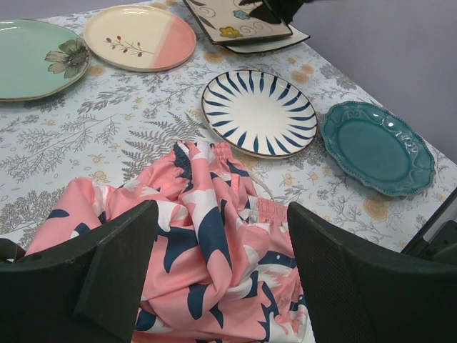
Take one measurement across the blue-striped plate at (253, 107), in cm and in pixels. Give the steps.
Real span ~ 19.9 cm
Edges: (206, 87), (311, 139)
Span in the image = sqrt((311 - 206)**2 + (139 - 87)**2) = 117 px
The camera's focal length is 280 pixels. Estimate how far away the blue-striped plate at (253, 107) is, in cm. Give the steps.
Distance = focal length * real span / span in the image = 280 * 19.9 / 117 = 47.6 cm
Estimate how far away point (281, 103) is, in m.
0.510
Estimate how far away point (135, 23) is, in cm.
56.0
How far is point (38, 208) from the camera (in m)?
0.333
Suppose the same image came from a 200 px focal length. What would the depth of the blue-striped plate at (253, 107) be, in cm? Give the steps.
Distance = focal length * real span / span in the image = 200 * 19.9 / 117 = 34.0 cm
